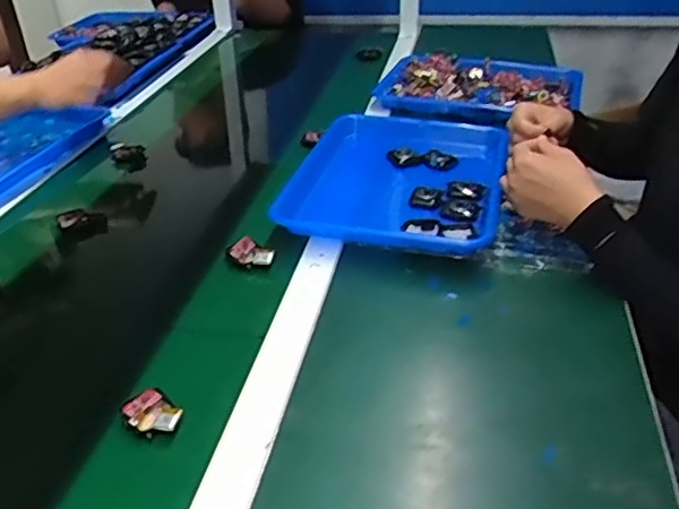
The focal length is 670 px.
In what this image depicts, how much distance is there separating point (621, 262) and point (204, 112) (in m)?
1.42

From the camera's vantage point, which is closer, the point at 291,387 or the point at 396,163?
the point at 291,387

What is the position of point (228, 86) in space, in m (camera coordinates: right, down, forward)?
(-0.276, -0.416, 1.667)

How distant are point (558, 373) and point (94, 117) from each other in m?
0.81

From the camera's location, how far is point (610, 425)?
54.7cm

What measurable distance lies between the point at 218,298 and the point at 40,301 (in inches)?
33.65

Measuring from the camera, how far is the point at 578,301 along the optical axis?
67.6 cm

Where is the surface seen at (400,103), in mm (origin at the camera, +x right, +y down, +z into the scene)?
(98, -245, 1093)

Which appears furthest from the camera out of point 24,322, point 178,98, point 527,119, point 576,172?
point 178,98

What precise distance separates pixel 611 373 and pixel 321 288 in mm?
281

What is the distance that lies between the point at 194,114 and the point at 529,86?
108.9cm

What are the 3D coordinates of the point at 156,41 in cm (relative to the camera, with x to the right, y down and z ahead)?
(-38.1, -44.4, 140.2)

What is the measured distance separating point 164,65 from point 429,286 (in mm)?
893

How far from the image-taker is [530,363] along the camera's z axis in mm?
596

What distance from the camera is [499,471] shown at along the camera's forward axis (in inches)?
19.66

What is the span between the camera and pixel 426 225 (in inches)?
29.18

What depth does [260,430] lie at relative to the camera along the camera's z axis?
21.20 inches

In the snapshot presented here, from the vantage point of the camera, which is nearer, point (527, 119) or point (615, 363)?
point (615, 363)

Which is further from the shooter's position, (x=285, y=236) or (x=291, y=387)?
(x=285, y=236)

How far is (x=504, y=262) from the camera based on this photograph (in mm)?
730

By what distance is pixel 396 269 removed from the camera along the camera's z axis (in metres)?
0.72

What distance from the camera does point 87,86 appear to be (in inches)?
36.50

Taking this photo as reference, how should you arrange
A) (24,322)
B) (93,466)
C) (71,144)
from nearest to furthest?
(93,466) → (71,144) → (24,322)
